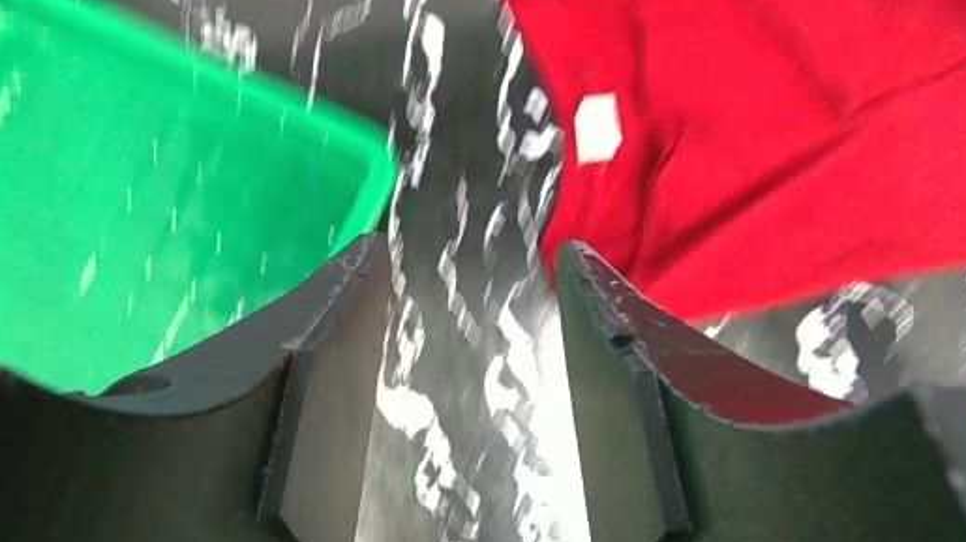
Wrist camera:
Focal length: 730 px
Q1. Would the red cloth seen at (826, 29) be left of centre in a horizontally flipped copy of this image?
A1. Yes

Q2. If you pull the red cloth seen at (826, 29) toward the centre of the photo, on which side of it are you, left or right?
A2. Left

